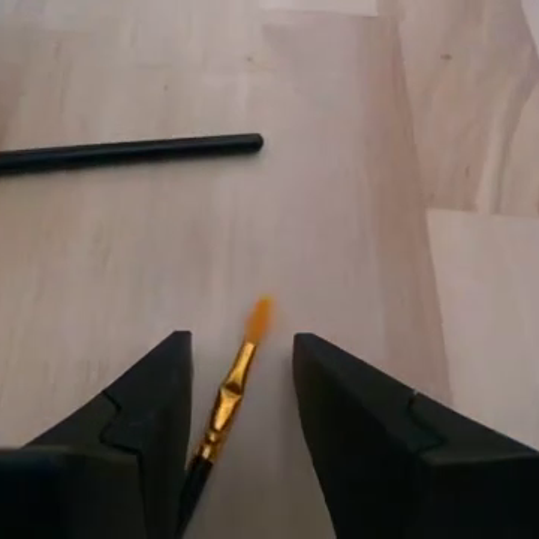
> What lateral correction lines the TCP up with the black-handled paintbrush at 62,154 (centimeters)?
Left 4.9 cm.
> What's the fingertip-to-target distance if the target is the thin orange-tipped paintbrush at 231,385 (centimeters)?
0.7 cm.
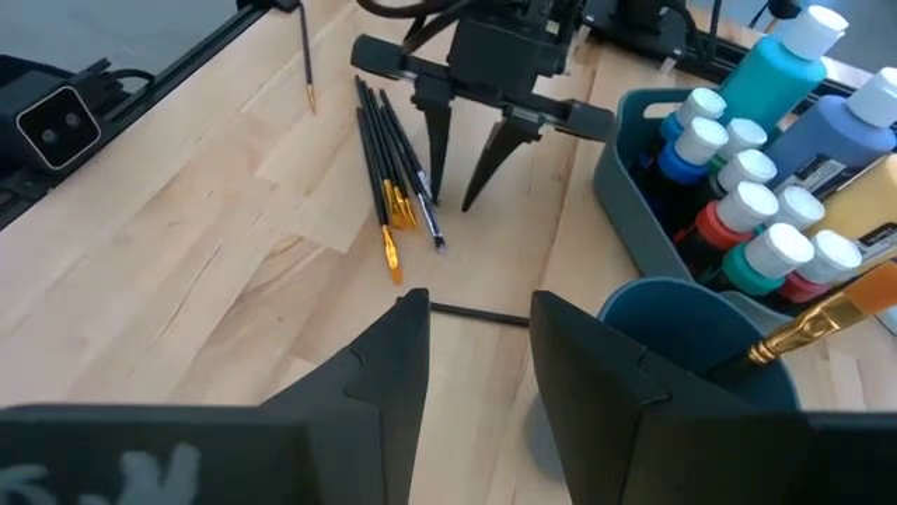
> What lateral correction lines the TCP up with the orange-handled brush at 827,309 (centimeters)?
Right 13.0 cm.
